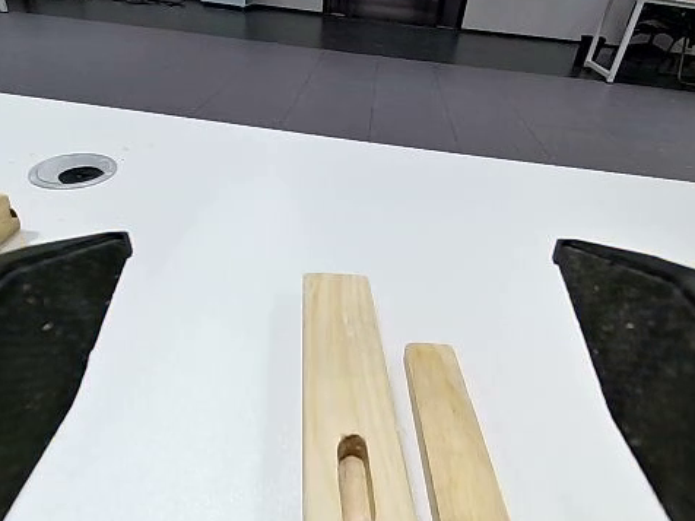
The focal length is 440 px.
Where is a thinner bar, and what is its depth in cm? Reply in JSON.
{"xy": [453, 437], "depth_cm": 17.2}
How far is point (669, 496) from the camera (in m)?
0.06
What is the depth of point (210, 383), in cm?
19.5
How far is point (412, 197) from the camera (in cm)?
36.2
